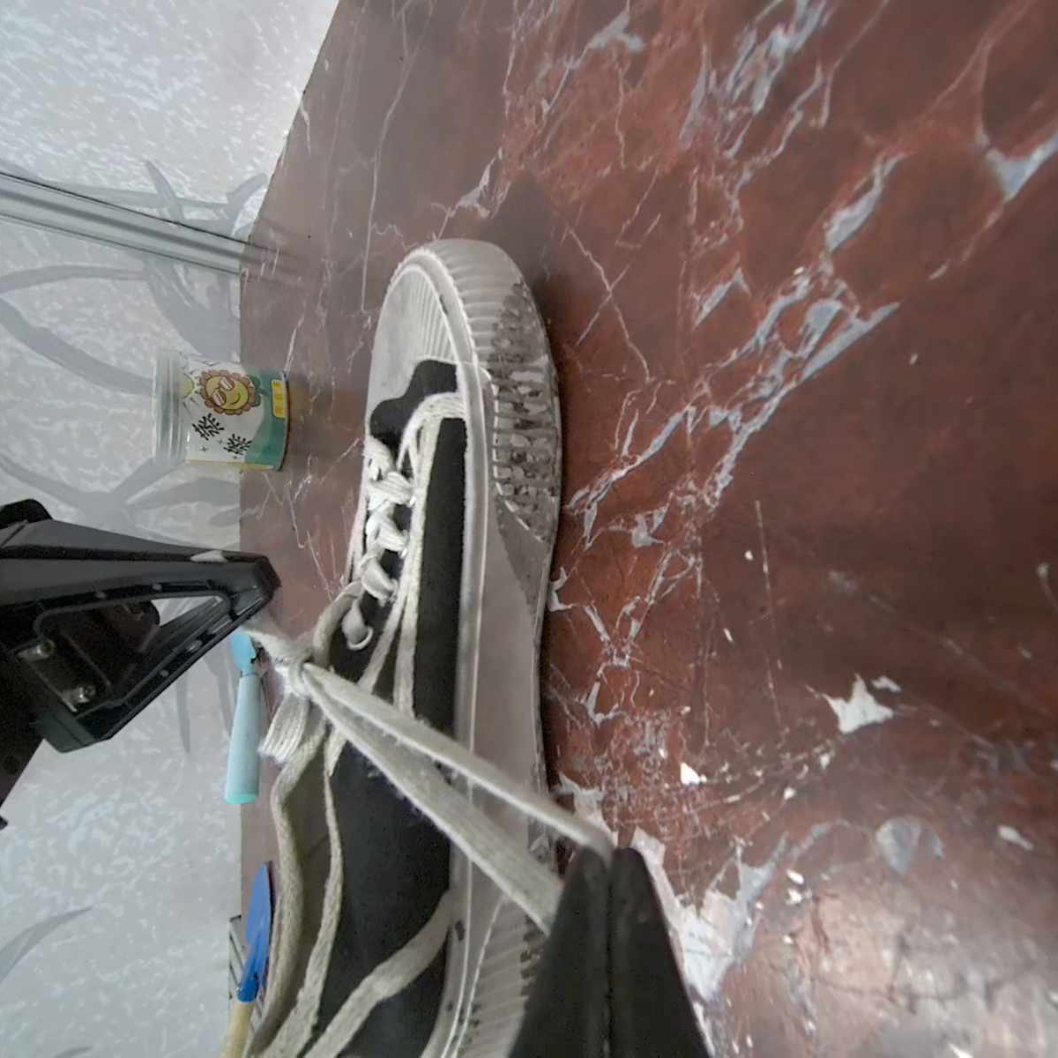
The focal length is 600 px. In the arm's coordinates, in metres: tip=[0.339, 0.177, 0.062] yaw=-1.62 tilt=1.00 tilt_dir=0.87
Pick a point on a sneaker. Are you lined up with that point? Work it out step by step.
Sneaker: at (419, 967)
Spot straight below the gripper: (789, 793)
Offset right in the picture ~ -0.077 m
Offset up in the picture ~ -0.049 m
Picture right, in the arm's axes = (cos(yaw), sin(yaw)) = (cos(-1.62), sin(-1.62)) = (-0.049, -0.999)
Picture up, in the arm's axes = (-sin(yaw), cos(yaw)) = (0.999, -0.049)
Move = offset right * picture right + offset up * picture up = -0.077 * (-0.049, -0.999) + (-0.049) * (0.999, -0.049) = (-0.045, 0.079) m
Target = tip + move = (0.339, 0.177) + (-0.045, 0.079) = (0.294, 0.256) m
Length of the move = sqrt((-0.045)**2 + 0.079**2) = 0.091 m
Lined up (within 0.02 m)? 0.091 >= 0.02, so no
